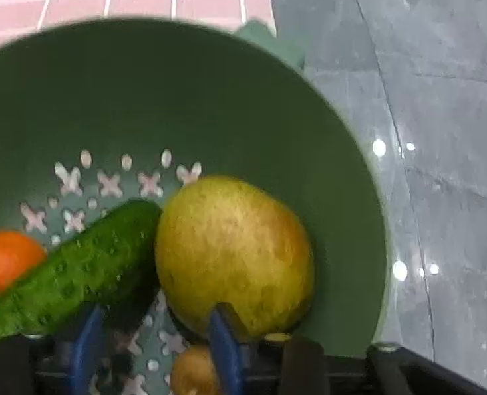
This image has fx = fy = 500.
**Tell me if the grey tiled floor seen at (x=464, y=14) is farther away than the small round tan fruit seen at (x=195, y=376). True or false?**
True

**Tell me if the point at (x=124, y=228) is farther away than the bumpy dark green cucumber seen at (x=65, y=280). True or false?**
True

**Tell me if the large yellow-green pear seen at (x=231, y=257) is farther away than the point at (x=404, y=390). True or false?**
True

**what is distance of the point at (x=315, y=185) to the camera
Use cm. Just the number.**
19.0

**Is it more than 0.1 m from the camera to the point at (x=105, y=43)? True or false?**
True

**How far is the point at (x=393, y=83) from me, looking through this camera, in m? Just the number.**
0.850

